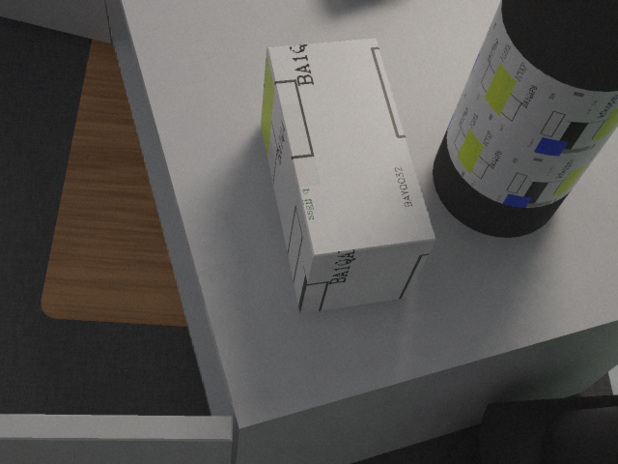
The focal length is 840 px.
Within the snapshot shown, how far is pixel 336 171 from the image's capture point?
460 millimetres

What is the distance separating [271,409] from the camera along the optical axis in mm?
475

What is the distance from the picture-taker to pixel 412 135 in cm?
57.4

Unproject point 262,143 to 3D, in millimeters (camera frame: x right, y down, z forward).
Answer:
(-31, -59, 559)

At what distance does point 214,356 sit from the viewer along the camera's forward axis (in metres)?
0.69

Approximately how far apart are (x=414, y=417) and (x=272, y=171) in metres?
0.20

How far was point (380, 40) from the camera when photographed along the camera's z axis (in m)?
0.61

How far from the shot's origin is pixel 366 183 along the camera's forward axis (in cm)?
45.9

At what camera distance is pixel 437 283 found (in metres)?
0.52

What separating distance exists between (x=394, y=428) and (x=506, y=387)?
8.6cm

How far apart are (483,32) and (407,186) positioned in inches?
8.62

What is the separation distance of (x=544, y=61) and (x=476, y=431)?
358 millimetres

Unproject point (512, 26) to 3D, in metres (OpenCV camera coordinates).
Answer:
(0.100, -0.101, 0.412)

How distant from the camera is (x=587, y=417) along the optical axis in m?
0.51

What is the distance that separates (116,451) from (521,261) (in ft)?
0.90

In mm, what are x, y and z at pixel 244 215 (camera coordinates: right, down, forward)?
(-41, -11, 532)

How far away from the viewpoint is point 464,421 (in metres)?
0.67

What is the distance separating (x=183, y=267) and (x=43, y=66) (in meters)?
0.27
